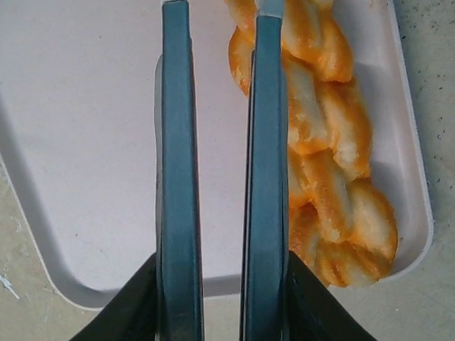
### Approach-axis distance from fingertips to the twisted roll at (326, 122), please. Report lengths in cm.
That'd be 10.0 cm.

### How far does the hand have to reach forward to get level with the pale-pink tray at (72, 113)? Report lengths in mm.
Approximately 158 mm.

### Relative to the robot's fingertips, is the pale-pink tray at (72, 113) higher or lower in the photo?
The pale-pink tray at (72, 113) is higher in the photo.

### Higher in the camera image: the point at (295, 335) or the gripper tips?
The gripper tips are higher in the camera image.

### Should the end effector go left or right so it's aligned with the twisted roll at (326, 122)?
Should be right.

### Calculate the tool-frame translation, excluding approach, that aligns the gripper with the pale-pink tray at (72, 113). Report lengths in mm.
To line the gripper up with the pale-pink tray at (72, 113) in its own frame, it should move 104 mm to the left and 20 mm down.

